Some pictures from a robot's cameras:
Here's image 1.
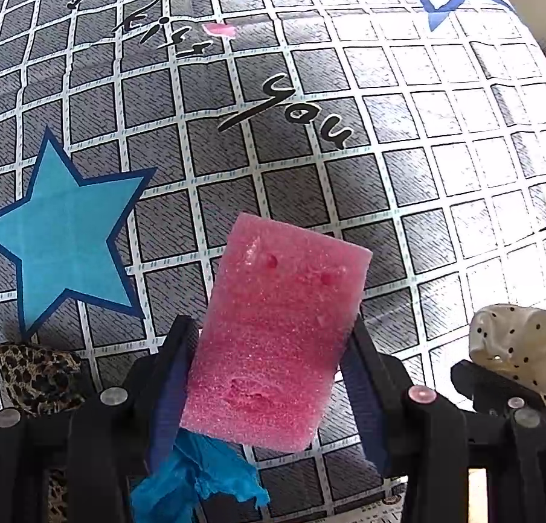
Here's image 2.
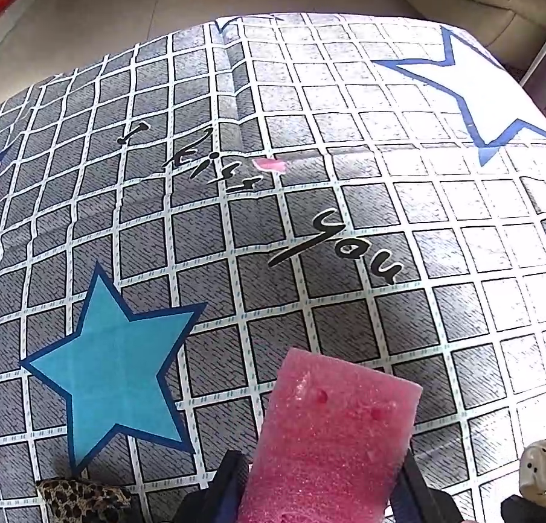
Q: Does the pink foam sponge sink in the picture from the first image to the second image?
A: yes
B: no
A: A
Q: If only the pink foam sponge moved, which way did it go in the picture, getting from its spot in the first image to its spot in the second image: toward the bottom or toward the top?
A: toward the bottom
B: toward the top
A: A
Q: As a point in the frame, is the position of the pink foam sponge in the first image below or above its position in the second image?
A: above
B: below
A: A
